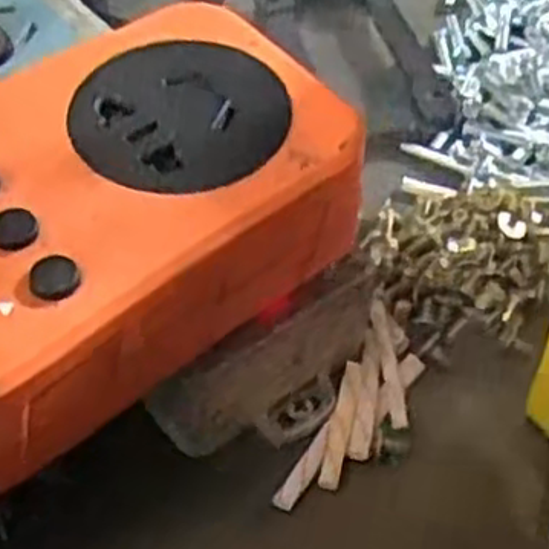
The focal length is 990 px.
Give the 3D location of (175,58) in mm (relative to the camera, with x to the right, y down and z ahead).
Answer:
(-20, -43, 201)

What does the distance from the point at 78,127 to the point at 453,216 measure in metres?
0.110

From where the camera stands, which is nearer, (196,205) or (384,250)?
(196,205)

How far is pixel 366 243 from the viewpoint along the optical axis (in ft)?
0.836

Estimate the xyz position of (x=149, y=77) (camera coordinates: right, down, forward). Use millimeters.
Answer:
(-25, -39, 198)

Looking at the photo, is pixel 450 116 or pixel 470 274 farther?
pixel 450 116

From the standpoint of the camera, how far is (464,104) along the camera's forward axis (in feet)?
0.944

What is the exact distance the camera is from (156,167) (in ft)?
0.601

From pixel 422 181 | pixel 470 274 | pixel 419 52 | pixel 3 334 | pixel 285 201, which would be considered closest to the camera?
pixel 3 334

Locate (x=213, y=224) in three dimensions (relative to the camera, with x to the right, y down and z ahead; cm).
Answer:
(-1.1, -0.9, 17.3)

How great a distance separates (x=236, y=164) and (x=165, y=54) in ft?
0.113

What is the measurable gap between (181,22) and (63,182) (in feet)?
0.160

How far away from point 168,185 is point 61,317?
0.033 metres

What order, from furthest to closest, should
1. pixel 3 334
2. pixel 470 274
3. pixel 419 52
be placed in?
1. pixel 419 52
2. pixel 470 274
3. pixel 3 334

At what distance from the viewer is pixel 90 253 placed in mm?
169

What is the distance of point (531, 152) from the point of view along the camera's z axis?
274 mm

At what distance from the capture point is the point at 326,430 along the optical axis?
0.721 ft

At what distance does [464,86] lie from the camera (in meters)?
0.298

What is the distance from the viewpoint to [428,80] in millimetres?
297

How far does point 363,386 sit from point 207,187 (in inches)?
2.77

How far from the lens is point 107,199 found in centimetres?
17.6

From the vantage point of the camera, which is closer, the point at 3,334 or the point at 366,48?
the point at 3,334
